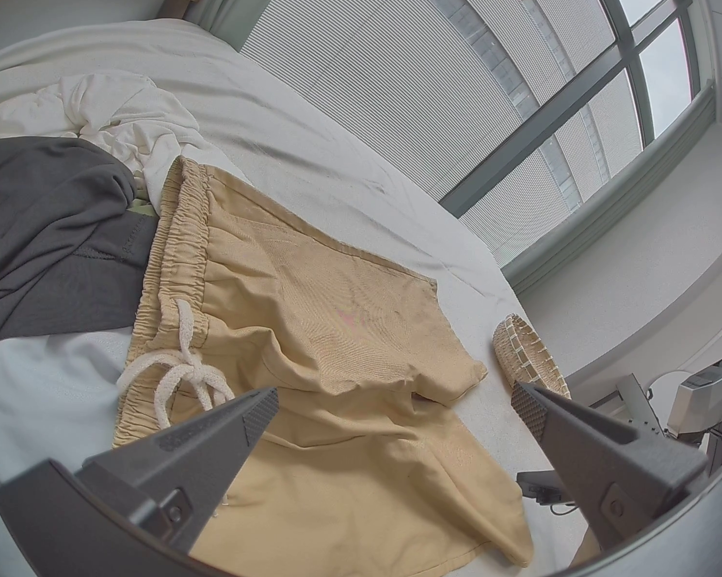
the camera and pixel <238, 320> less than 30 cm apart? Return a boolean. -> true
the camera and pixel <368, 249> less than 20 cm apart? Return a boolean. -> false
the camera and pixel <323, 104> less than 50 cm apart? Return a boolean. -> false
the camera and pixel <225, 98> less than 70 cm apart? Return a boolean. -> true
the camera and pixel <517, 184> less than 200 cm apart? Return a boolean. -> true
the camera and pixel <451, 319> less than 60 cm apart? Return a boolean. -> true
